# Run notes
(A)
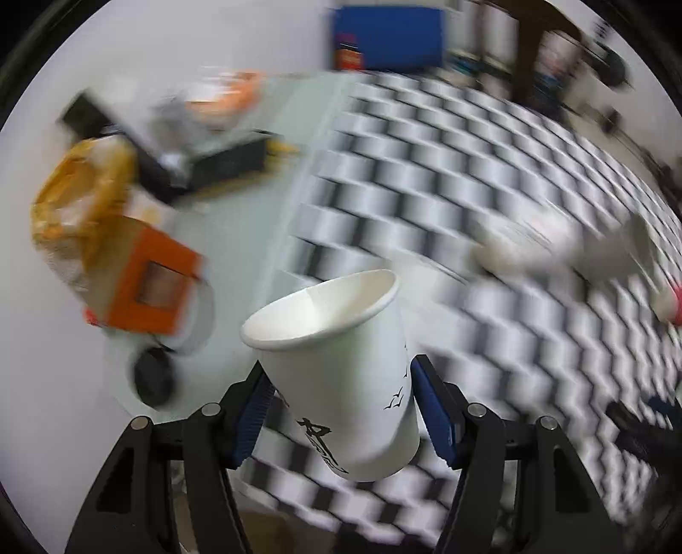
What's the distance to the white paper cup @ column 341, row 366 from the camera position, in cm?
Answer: 8
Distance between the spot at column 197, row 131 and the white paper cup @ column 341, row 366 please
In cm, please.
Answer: 50
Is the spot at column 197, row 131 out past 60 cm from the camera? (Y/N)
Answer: N
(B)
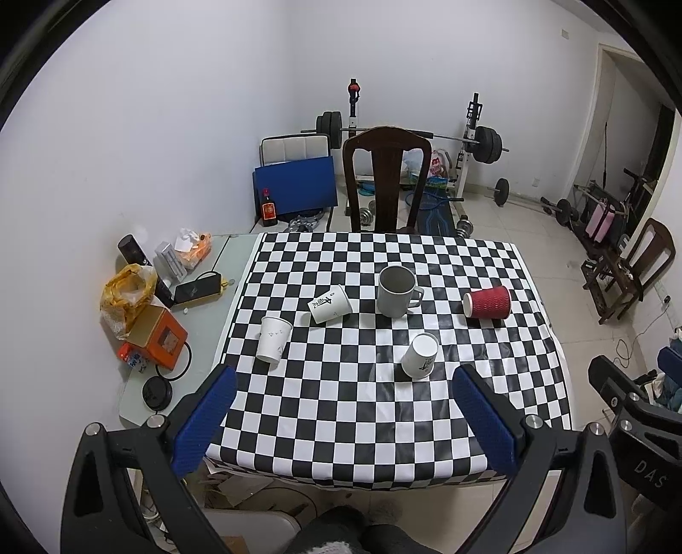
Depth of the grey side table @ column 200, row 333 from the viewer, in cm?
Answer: 61
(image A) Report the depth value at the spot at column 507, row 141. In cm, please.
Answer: 29
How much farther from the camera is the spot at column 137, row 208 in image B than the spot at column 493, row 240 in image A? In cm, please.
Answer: 27
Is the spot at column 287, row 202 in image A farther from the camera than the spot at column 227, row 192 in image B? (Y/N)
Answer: N
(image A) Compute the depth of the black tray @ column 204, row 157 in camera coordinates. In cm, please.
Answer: 34
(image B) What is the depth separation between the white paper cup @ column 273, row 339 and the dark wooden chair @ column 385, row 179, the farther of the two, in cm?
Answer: 62
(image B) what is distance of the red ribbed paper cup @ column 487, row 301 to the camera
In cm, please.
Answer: 55
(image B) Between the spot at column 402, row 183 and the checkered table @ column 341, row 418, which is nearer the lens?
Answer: checkered table @ column 341, row 418
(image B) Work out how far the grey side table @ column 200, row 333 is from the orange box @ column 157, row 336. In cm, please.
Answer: 13
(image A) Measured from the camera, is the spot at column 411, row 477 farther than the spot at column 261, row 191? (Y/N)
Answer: N
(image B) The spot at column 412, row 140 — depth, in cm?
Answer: 104
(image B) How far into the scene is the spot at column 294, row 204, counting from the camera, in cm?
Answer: 137
